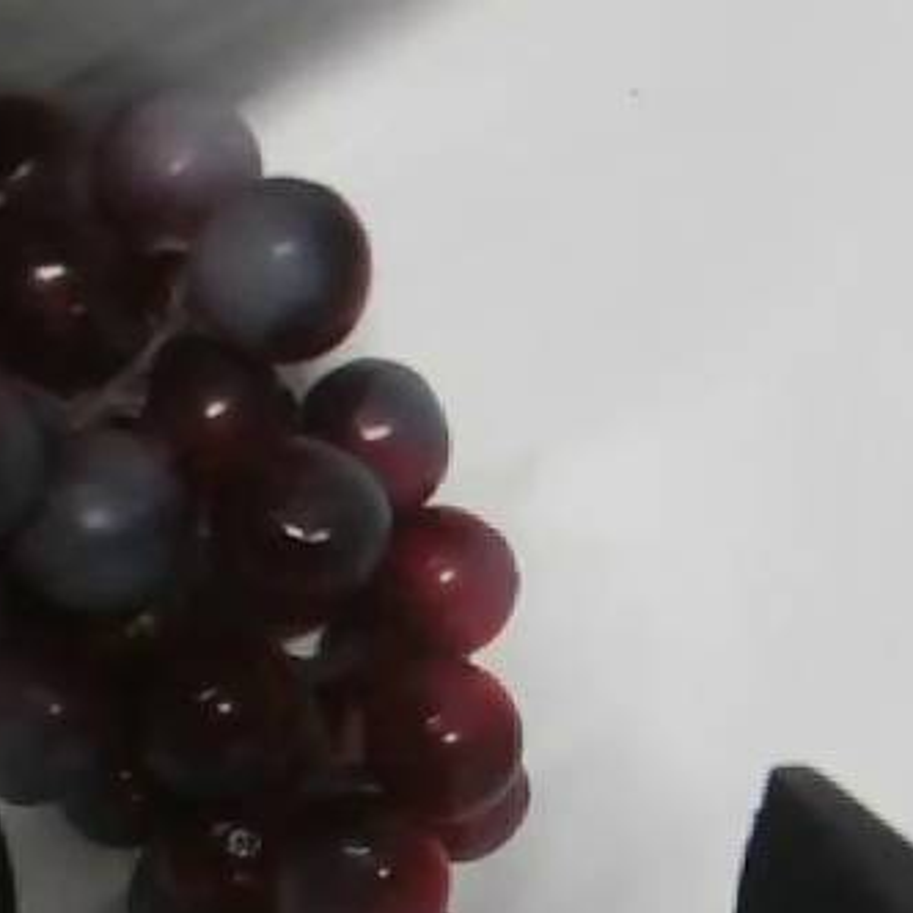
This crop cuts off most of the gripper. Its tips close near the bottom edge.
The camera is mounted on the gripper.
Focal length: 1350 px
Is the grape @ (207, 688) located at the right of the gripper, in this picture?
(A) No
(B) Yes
(A) No
